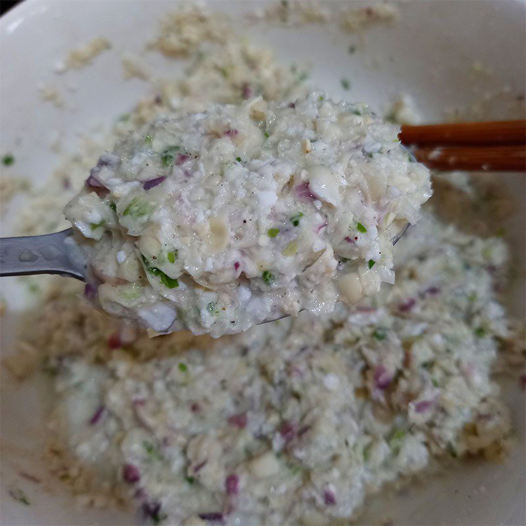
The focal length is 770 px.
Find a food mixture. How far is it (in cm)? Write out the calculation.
Location: (246, 213)
Opposite edges: (83, 247), (428, 176)
Size in pixels = sqrt((428 - 83)^2 + (247 - 176)^2) = 352 px
Physical size: about 7.1 cm
Distance = focal length * physical size / size in pixels = 770 * 7.1 / 352 = 15.5 cm
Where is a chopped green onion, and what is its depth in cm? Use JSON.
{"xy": [162, 275], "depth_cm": 15.1}
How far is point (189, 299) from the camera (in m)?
0.15
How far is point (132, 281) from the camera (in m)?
0.15
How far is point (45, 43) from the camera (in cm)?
20.2
